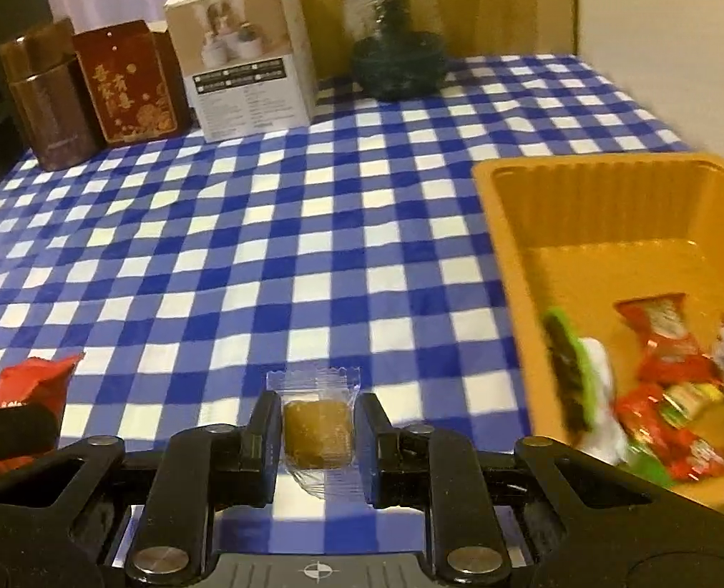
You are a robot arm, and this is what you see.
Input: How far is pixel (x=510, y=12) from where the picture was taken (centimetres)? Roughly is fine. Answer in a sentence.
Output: The range from the camera to pixel (x=510, y=12) is 68 centimetres.
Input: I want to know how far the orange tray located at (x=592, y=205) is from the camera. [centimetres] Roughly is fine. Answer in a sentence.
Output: The range from the camera to the orange tray located at (x=592, y=205) is 38 centimetres.
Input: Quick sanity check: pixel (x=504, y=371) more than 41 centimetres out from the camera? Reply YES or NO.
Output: NO
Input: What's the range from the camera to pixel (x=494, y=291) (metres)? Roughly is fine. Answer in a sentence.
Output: Measured from the camera, pixel (x=494, y=291) is 0.37 metres away.
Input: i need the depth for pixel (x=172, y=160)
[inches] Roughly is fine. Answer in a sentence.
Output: The range from the camera to pixel (x=172, y=160) is 24 inches.
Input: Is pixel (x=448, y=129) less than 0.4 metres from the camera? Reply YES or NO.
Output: NO
